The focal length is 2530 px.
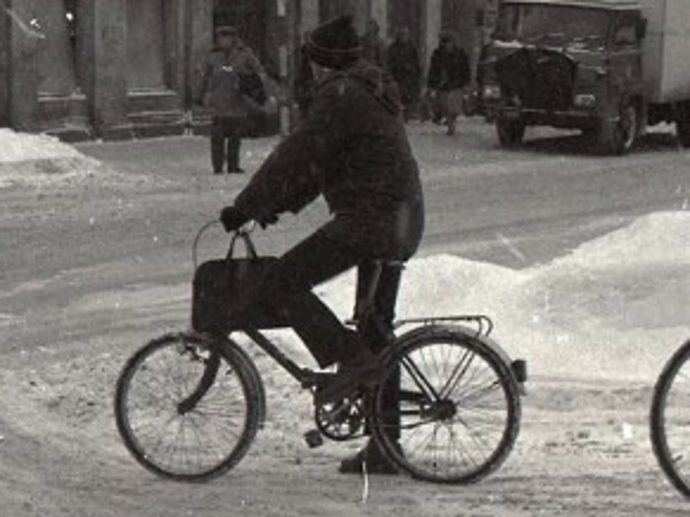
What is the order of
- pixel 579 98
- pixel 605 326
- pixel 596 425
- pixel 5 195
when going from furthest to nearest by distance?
pixel 579 98
pixel 5 195
pixel 605 326
pixel 596 425

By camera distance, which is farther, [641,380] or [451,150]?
[451,150]

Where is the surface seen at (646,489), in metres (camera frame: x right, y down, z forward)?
(1.08, 0.83, 9.06)

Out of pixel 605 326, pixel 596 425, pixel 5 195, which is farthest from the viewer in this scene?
pixel 5 195

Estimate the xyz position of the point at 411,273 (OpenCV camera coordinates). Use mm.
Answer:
(371, 86, 14169)

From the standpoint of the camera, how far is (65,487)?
9194mm

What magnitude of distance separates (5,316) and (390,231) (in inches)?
237

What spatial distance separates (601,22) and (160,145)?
6130mm

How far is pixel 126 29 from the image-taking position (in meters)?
35.6

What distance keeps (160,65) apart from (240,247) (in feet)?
55.8

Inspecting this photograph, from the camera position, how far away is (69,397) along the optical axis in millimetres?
11489

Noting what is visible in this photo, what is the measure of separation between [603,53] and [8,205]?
11.6 meters

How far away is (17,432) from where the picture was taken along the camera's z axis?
414 inches

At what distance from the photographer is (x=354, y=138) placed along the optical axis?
359 inches

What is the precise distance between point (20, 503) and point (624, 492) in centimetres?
213

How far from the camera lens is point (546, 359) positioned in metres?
12.3

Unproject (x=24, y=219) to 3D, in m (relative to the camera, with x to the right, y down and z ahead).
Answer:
(-2.76, -0.34, 22.10)

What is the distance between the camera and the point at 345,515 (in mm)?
8582

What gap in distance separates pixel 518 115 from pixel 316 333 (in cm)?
2466

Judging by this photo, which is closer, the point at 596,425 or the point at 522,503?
the point at 522,503

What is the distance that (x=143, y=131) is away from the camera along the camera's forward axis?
3571 centimetres

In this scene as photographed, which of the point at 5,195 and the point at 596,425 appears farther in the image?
the point at 5,195

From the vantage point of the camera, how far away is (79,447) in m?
10.1
